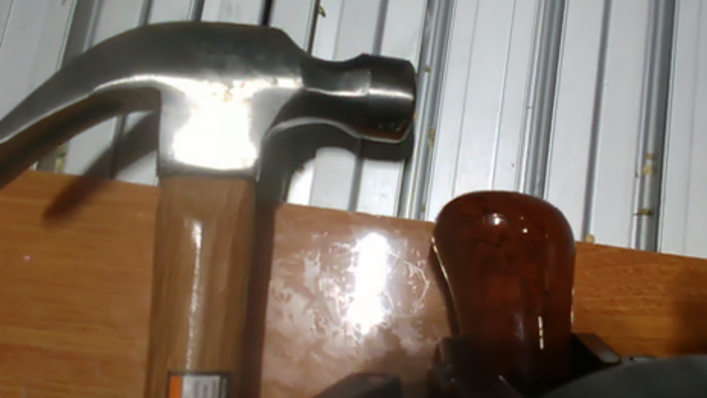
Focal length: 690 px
Query: Could you estimate how far the spot at (659, 285) is from the camera, in millimeters? No need to be exact.
Result: It's roughly 252 mm from the lens.
Query: What's the depth of the spot at (281, 363) in this frame, in millimeters? No need to be exact.
Result: I'd estimate 252 mm.
Query: Does the spot at (460, 174) lie beyond 590 mm of the camera?
Result: No
